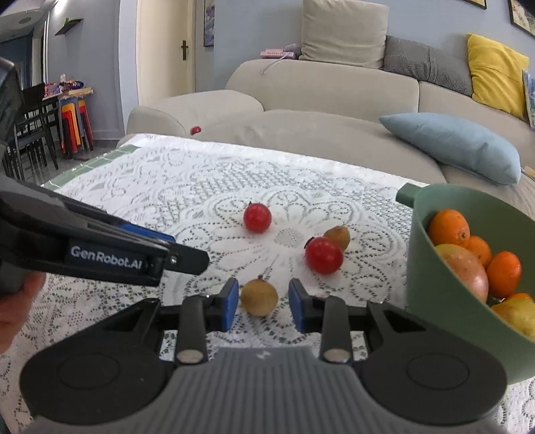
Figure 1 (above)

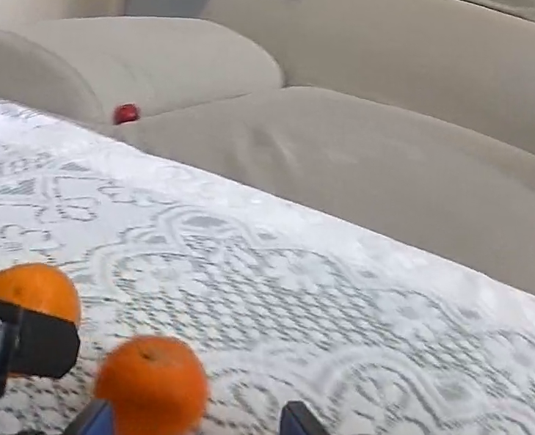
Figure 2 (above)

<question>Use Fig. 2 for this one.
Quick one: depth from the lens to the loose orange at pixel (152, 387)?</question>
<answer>About 184 millimeters.</answer>
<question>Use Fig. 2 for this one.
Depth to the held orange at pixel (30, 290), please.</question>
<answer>About 159 millimeters.</answer>
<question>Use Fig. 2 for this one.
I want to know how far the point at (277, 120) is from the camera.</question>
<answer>I'd estimate 703 millimeters.</answer>
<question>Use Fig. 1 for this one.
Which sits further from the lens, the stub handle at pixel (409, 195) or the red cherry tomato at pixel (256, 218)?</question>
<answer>The red cherry tomato, it's more distant.</answer>
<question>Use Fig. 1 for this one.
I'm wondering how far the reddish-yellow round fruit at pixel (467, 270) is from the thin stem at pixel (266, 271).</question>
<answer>It's about 163 millimeters.</answer>
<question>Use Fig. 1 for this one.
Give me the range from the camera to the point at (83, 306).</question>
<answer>Somewhere near 165 millimeters.</answer>
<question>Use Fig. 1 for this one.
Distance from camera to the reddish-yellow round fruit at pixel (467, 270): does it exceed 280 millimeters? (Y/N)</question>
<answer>N</answer>
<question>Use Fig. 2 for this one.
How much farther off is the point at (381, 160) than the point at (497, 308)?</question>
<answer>It's 255 millimeters farther away.</answer>
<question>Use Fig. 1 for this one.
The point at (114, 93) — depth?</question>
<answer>Depth: 1783 millimeters.</answer>
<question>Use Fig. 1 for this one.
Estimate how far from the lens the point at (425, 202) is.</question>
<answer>It's roughly 180 millimeters from the lens.</answer>
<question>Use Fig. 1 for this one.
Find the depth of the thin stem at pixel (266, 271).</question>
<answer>The camera is 214 millimeters from the thin stem at pixel (266, 271).</answer>
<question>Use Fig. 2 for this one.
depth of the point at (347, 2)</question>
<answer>I'd estimate 1147 millimeters.</answer>
